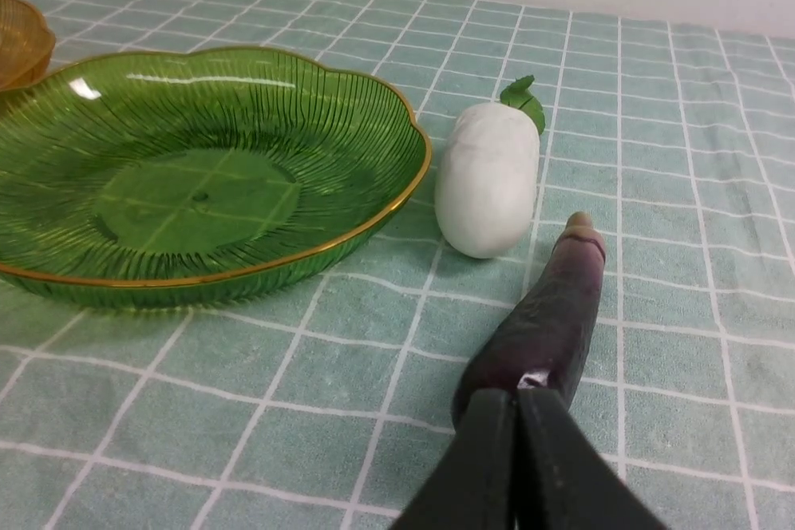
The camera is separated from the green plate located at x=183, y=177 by 42 centimeters.
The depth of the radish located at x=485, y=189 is 35 centimeters.
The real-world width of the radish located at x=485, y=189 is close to 5 centimeters.
